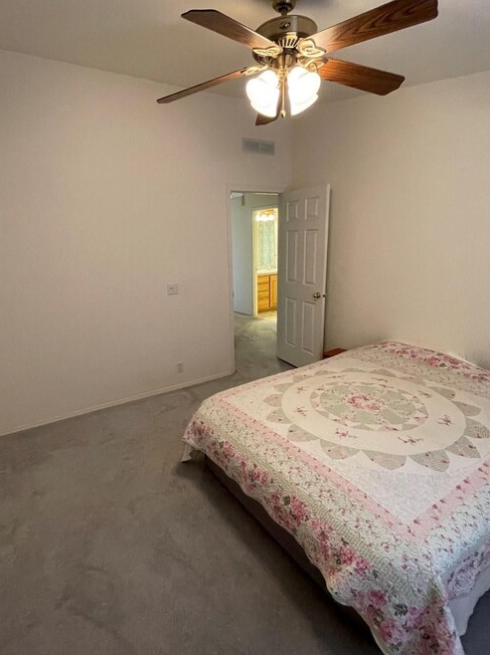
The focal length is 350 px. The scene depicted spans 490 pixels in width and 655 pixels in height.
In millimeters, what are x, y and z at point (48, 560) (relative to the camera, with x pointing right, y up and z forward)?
(-1008, -1188, 1701)

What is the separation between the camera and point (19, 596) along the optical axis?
1523 millimetres

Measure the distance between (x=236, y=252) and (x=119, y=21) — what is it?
5122 mm

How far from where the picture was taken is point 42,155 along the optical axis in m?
2.53

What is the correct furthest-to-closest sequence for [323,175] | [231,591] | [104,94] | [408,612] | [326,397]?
[323,175], [104,94], [326,397], [231,591], [408,612]

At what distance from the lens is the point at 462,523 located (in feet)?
4.52

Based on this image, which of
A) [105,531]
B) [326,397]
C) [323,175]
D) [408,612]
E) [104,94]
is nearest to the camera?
[408,612]

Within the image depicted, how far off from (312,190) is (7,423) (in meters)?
3.56

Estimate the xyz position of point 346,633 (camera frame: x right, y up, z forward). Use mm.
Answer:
(409, -1257, 1473)

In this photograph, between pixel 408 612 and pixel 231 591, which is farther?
pixel 231 591

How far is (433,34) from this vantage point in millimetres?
2056

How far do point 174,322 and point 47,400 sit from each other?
1337mm

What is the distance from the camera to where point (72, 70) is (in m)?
2.54

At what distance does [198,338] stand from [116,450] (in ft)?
4.68

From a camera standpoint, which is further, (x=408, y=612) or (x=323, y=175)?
(x=323, y=175)

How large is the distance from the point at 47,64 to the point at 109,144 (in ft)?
2.09

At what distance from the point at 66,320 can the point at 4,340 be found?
18.8 inches

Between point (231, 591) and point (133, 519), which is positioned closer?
point (231, 591)

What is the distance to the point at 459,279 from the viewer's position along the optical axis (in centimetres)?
282

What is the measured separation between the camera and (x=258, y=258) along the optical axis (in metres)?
6.69

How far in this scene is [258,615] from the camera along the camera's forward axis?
1.51 m

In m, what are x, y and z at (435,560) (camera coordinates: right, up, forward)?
(0.64, -0.80, 1.25)

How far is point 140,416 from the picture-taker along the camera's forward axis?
3.06 m
